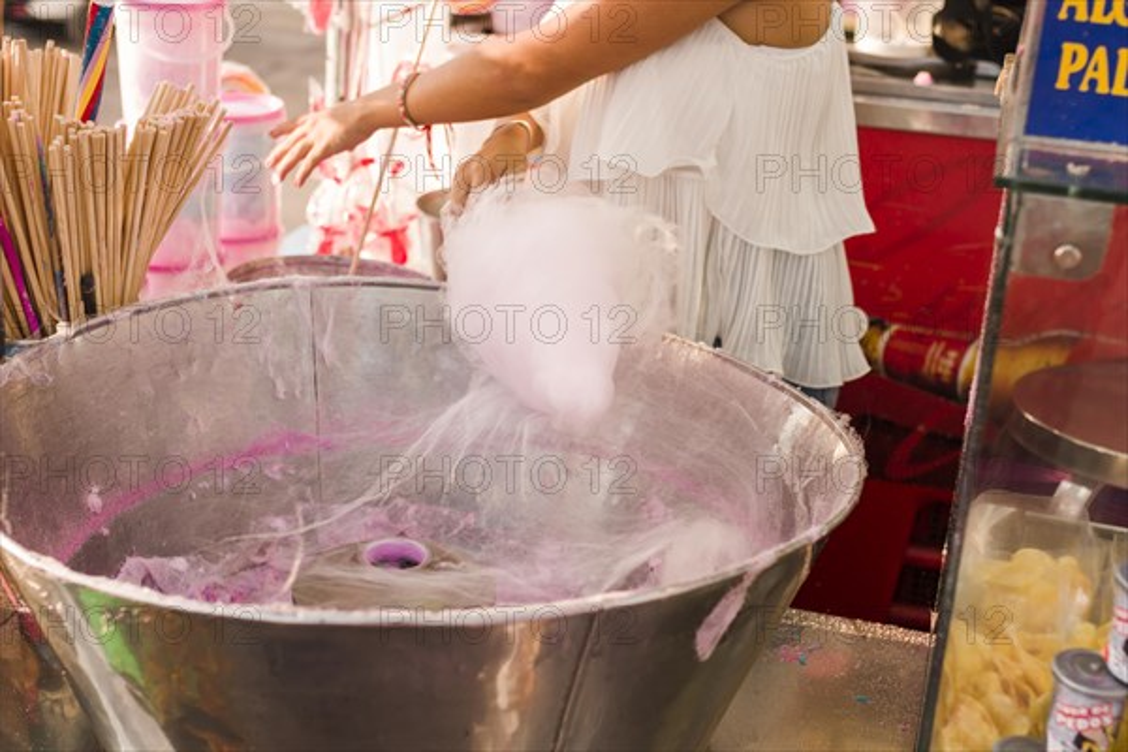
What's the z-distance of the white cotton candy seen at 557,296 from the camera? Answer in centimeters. Around 196.6 cm.
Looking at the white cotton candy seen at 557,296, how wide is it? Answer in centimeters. Around 23.0 cm across.
